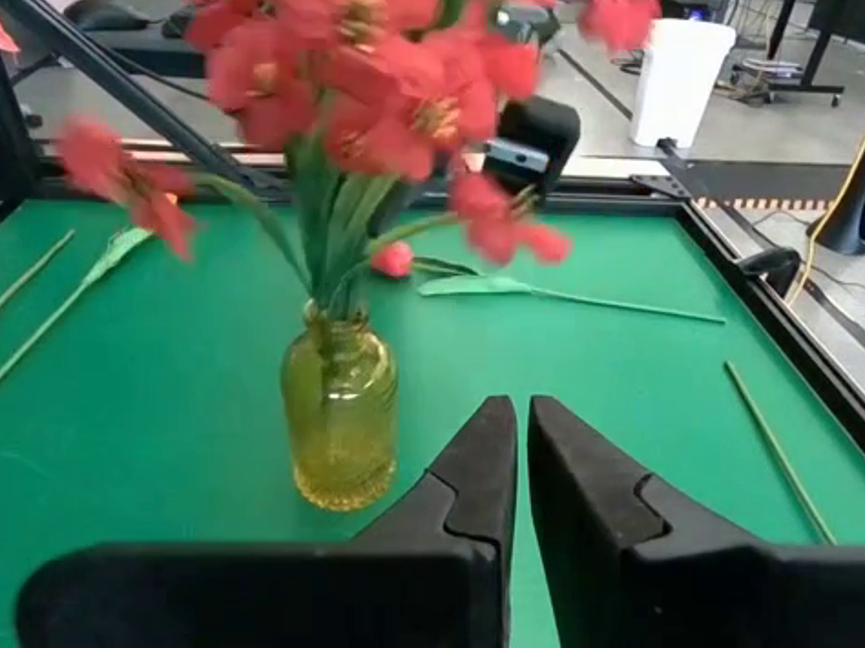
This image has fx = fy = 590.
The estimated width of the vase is 0.057 m.
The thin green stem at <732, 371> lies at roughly 0.492 m from the camera.
